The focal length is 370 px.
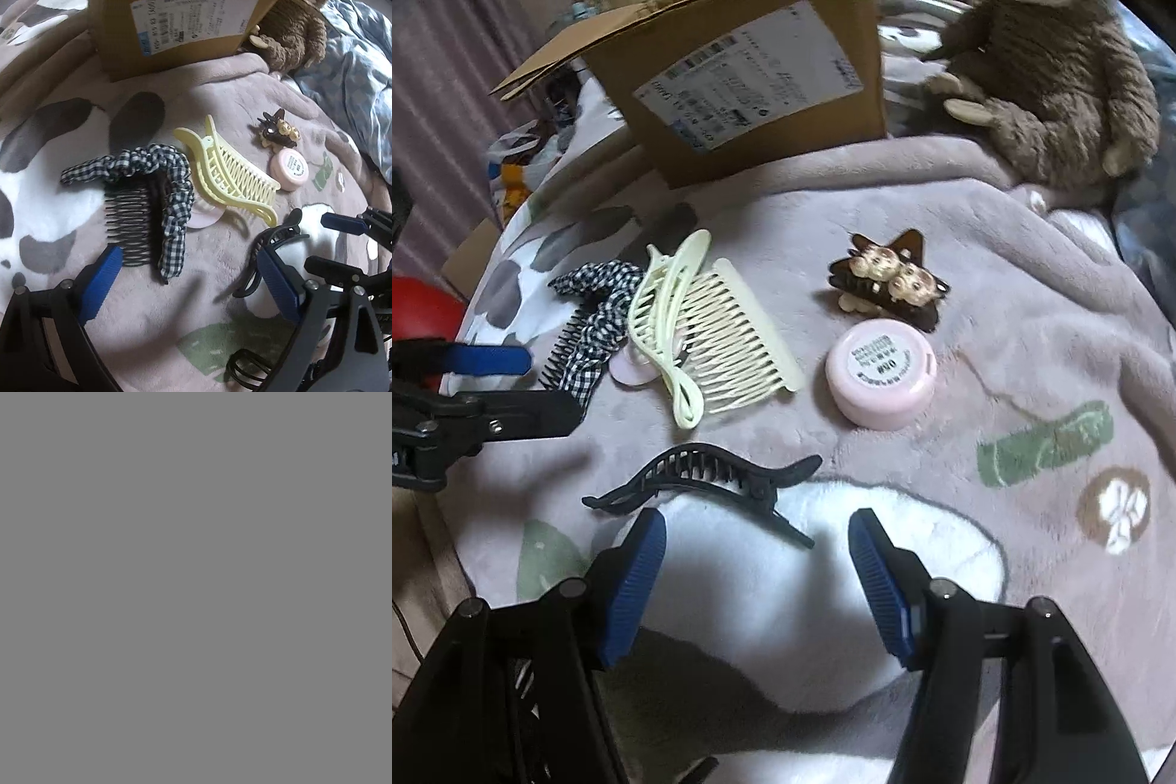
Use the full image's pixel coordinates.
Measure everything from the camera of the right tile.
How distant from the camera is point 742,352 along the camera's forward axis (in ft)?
0.554

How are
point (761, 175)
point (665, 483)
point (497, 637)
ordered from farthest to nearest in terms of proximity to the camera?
point (761, 175) > point (665, 483) > point (497, 637)

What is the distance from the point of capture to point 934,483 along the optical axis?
0.460 ft

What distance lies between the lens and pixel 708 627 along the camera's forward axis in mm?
126

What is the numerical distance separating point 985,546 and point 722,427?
12.6 centimetres

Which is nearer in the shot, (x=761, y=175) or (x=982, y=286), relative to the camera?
(x=982, y=286)

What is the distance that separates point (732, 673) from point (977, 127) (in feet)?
1.240

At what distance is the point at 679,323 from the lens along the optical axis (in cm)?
17.7

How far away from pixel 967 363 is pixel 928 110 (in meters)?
0.230

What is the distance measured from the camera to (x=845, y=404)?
15.2cm

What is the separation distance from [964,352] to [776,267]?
0.360ft

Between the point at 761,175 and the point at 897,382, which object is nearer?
the point at 897,382

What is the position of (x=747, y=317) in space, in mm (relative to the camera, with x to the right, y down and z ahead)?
(-18, -36, 176)

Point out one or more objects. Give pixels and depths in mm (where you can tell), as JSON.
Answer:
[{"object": "yellow clip", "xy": [670, 326], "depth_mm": 170}, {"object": "pink tin", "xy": [881, 375], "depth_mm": 149}, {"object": "cardboard box", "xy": [760, 79]}, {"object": "black clip", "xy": [706, 477], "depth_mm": 147}]

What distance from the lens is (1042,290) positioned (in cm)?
15.8

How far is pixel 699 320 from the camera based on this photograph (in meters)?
0.178

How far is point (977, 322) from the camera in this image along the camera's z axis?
0.525 ft

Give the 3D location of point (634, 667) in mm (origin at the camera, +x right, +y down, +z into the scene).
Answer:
(-63, 119, 118)
